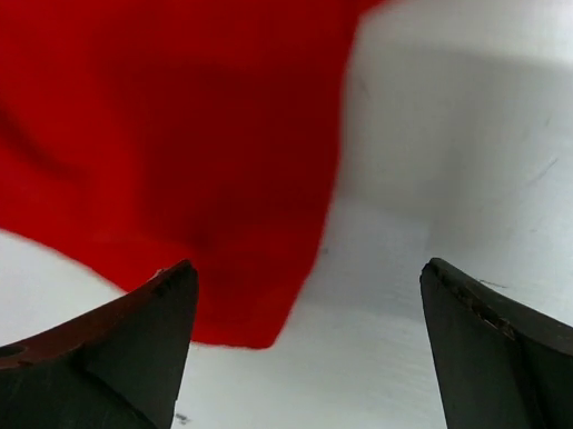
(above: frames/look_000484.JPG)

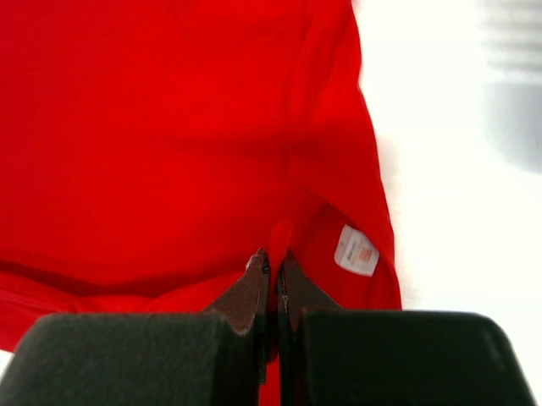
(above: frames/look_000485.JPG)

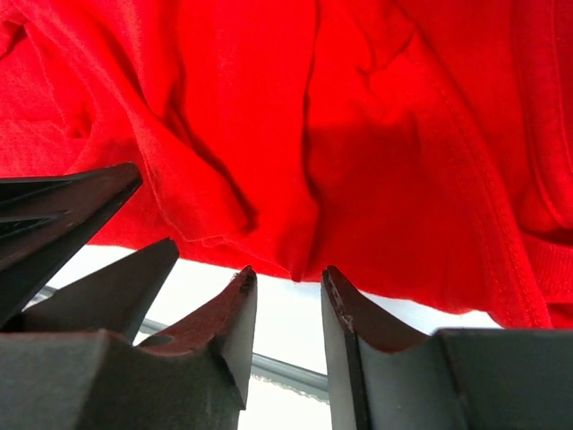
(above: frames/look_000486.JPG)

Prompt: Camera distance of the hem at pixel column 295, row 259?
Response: 16.0 centimeters

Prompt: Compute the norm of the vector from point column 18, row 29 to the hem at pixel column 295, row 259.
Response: 20.2 centimeters

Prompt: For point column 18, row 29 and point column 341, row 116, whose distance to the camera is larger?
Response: point column 18, row 29

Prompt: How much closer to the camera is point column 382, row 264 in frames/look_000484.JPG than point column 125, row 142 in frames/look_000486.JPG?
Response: 2.9 centimeters

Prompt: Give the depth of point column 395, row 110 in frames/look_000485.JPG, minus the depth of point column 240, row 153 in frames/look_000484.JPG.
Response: 4.2 centimeters

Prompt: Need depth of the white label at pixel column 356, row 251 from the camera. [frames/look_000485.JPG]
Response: 20.3 centimeters

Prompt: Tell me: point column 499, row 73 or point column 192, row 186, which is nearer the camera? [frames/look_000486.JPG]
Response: point column 499, row 73

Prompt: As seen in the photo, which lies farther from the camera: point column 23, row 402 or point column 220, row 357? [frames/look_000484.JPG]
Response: point column 220, row 357

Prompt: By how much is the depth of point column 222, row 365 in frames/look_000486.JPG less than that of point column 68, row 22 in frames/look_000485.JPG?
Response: 18.8 centimeters

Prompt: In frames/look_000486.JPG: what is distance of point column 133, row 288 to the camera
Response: 17.2 centimeters

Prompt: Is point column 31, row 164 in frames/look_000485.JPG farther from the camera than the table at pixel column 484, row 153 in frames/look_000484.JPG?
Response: yes

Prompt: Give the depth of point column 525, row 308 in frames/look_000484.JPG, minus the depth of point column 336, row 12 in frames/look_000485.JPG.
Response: -10.3 centimeters

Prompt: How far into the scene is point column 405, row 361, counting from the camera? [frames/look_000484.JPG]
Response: 18.0 centimeters

